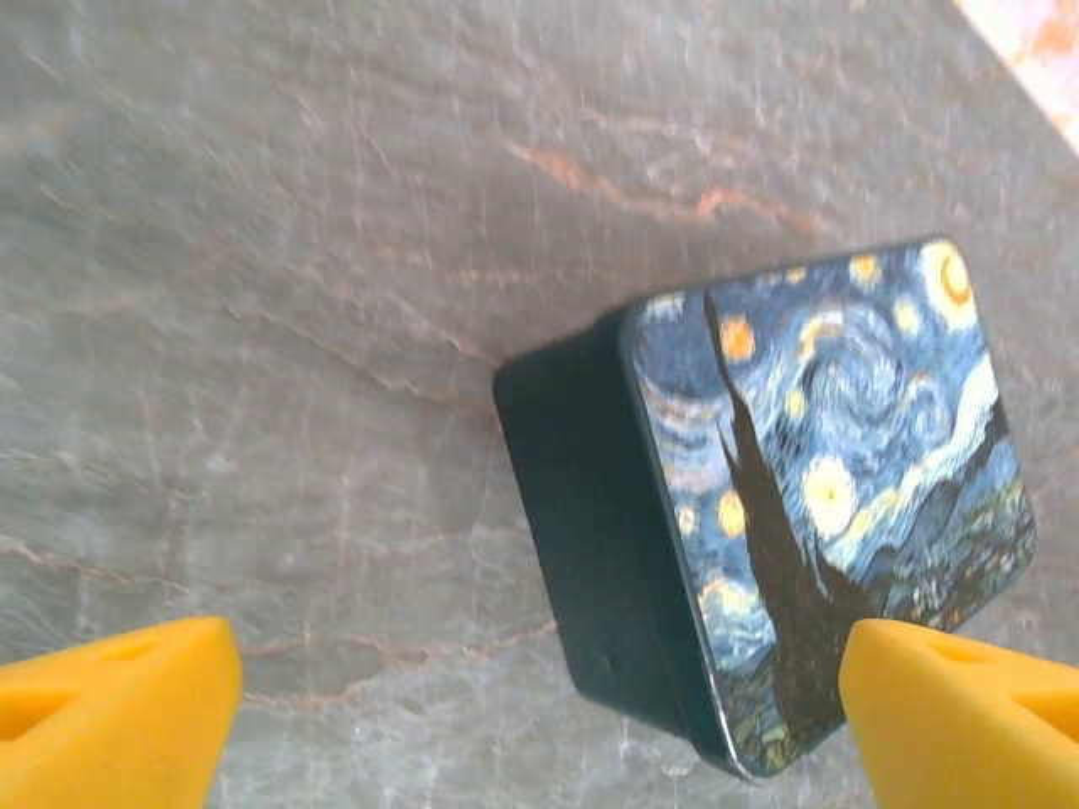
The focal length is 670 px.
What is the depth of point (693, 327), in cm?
17.3
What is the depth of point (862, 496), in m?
0.199
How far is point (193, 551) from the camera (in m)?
0.175
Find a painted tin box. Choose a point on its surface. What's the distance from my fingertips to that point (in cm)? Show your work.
Where the fingertips would meet: pixel (539, 651), depth ~ 9.4 cm
Painted tin box: pixel (766, 459), depth ~ 18.1 cm
Ahead = object depth - fingertip depth = 18.1 - 9.4 = 8.7 cm
Right of the fingertips ~ 6.3 cm
Down from the fingertips ~ -2.0 cm
Straight-line distance = sqrt(ahead**2 + right**2 + down**2) = sqrt(8.7**2 + 6.3**2 + (-2.0)**2) = 10.9 cm
